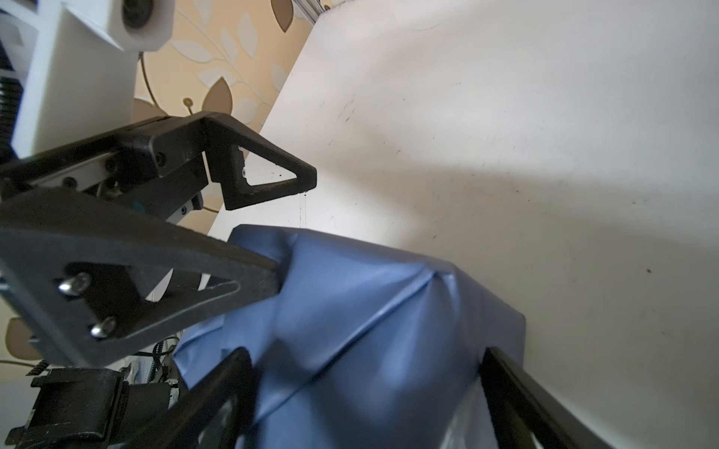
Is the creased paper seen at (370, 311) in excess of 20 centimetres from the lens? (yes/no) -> No
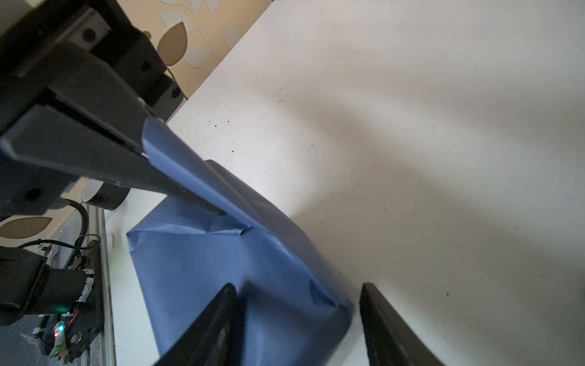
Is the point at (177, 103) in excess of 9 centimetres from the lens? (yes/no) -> Yes
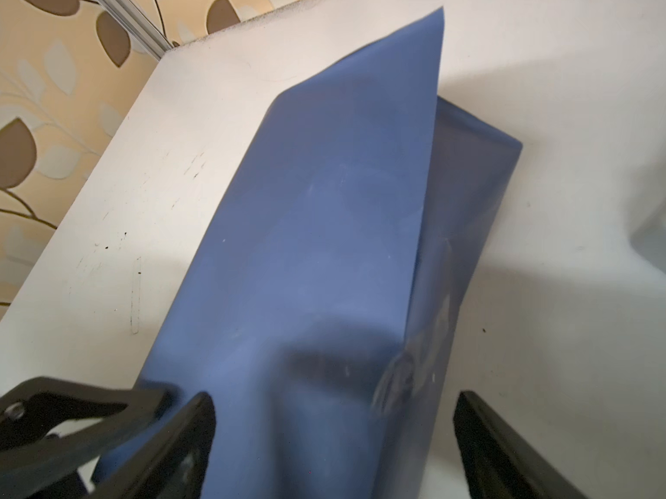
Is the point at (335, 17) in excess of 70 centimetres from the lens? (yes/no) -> No
